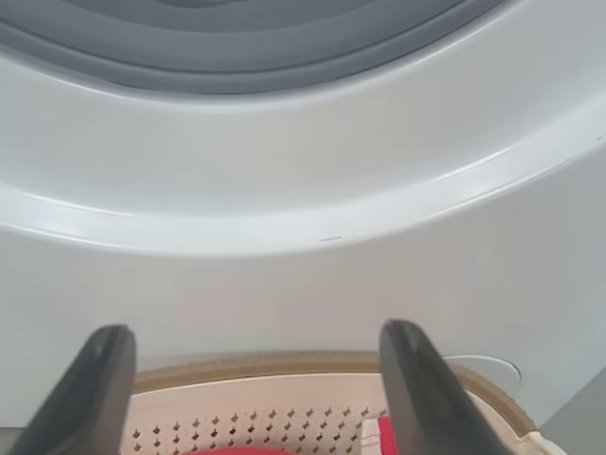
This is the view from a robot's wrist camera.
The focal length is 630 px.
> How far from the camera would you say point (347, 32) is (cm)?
Approx. 23.5 centimeters
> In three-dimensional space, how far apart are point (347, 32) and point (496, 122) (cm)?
Approx. 8.1 centimeters
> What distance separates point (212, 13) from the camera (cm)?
Approx. 24.9 centimeters
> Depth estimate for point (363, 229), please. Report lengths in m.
Approx. 0.298 meters
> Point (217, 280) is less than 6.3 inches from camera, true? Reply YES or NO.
NO
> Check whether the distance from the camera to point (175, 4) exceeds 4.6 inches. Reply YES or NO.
YES
